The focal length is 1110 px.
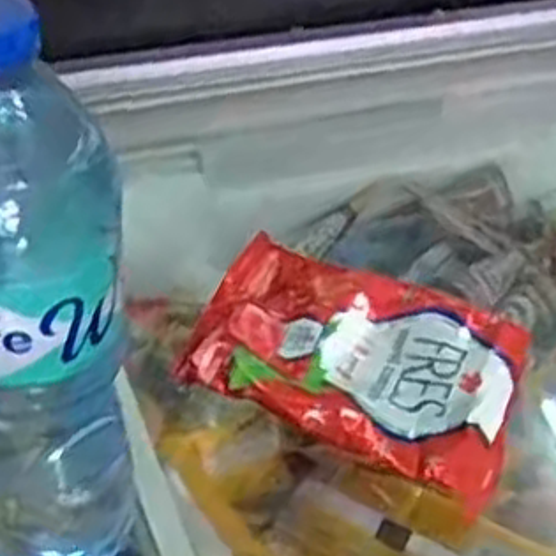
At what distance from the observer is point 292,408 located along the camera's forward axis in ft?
1.964

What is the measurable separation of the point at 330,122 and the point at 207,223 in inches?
5.28

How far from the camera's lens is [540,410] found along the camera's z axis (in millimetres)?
755

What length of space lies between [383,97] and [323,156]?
6.9 centimetres

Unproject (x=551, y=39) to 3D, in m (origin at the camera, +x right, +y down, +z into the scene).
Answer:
(0.232, -0.202, 0.947)

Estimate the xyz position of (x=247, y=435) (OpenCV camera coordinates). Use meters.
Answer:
(-0.021, 0.107, 0.756)

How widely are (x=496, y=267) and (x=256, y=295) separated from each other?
29.5 centimetres

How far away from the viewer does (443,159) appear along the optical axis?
1.009 metres

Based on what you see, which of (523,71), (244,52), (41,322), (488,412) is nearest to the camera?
(41,322)

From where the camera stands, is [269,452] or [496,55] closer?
[269,452]

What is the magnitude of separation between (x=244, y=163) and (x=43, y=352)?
0.519 m

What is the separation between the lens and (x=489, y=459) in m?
0.595

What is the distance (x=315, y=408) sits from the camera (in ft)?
1.943

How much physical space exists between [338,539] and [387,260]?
33.6 cm

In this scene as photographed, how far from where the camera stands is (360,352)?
2.095 feet

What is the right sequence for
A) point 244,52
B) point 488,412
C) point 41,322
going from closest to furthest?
point 41,322, point 488,412, point 244,52

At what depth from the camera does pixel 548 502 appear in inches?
28.42

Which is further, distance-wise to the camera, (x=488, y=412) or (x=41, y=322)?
(x=488, y=412)

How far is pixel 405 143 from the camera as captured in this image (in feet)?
3.174

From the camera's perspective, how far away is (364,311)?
657 mm

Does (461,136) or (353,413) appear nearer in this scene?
(353,413)

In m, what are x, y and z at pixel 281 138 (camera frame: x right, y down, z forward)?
(0.003, -0.112, 0.914)

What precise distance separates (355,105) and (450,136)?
0.116 metres
